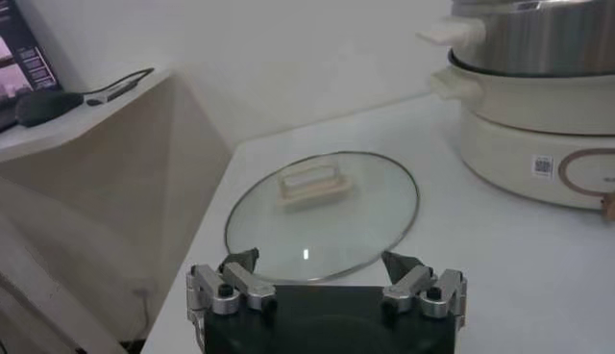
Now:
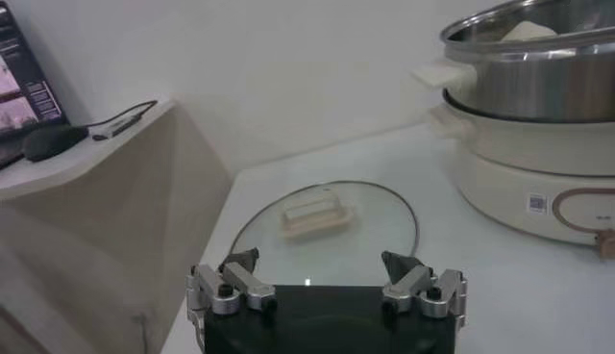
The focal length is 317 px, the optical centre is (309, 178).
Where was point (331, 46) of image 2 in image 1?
[333, 13]
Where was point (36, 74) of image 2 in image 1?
[28, 40]
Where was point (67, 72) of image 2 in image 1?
[61, 38]
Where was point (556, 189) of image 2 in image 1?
[564, 151]
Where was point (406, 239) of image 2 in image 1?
[407, 206]
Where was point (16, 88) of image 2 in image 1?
[8, 54]
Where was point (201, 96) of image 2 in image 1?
[199, 65]
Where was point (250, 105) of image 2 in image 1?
[249, 75]
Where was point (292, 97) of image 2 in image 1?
[293, 67]
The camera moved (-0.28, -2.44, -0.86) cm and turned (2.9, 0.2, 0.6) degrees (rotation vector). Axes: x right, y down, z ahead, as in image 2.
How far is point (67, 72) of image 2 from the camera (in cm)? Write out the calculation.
In image 1: (61, 38)
Lens distortion: small
Corrected for the turn = (61, 38) rotated by (-2.9, -0.2, -0.6) degrees = (63, 59)
Disparity in y = 59 − 72 = -13 px
Pixels from centre = 59 − 178 = -119 px
Depth = (focal length × move down − pixels from centre × move ahead) / disparity = (317 × (-2.44) − (-119) × (-0.86)) / (-13) = (-773.48 − 102.34) / (-13) = -875.82 / (-13) = 67.4 cm
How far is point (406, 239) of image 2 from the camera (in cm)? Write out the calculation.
In image 1: (407, 206)
Lens distortion: small
Corrected for the turn = (407, 206) rotated by (-2.9, -0.2, -0.6) degrees = (407, 221)
Disparity in y = 221 − 239 = -18 px
Pixels from centre = 221 − 178 = 43 px
Depth = (focal length × move down − pixels from centre × move ahead) / disparity = (317 × (-2.44) − 43 × (-0.86)) / (-18) = (-773.48 − (-36.98)) / (-18) = -736.5 / (-18) = 40.9 cm
